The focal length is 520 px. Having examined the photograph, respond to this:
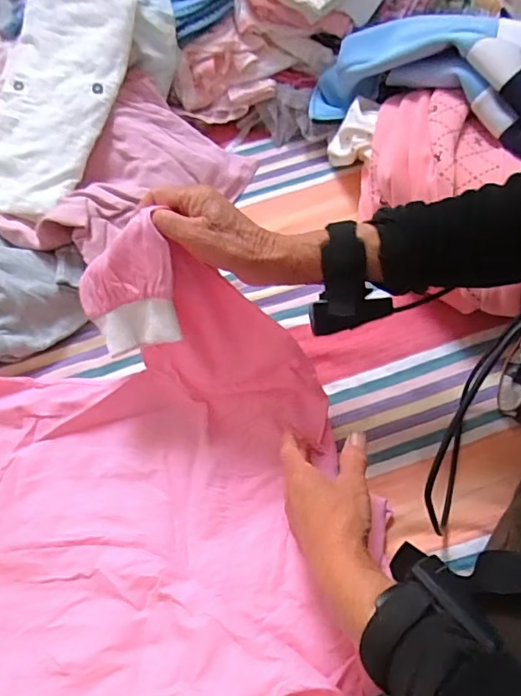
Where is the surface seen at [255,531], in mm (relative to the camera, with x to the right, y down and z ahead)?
(-2, 167, 477)

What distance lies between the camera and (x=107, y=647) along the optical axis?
0.434 meters

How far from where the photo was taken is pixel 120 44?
0.622m

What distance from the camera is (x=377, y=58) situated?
22.81 inches

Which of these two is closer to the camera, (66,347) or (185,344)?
(185,344)

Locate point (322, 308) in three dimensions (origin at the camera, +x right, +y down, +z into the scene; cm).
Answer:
(5.5, -3.3, 43.9)

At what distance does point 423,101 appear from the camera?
1.794 ft

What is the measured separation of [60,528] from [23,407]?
12.8cm

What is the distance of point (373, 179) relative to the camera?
56.3 centimetres

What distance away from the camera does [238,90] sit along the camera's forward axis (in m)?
0.703

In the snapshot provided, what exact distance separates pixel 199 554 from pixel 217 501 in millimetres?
48

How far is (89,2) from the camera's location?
2.086 ft

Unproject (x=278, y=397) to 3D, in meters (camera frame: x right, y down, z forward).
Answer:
(0.020, 0.048, 0.509)

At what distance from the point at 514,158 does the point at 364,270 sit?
0.738 feet

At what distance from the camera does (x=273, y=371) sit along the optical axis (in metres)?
0.503

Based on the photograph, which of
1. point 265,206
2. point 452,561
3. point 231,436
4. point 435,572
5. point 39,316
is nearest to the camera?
point 435,572

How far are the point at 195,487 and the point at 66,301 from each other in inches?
9.64

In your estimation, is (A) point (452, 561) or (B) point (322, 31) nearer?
(A) point (452, 561)

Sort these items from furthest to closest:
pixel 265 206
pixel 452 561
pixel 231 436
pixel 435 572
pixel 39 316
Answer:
pixel 265 206 → pixel 39 316 → pixel 231 436 → pixel 452 561 → pixel 435 572

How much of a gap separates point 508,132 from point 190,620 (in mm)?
539

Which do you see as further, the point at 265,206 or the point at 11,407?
the point at 265,206

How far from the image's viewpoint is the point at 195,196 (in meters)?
0.425

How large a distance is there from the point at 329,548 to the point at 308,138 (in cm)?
54.0
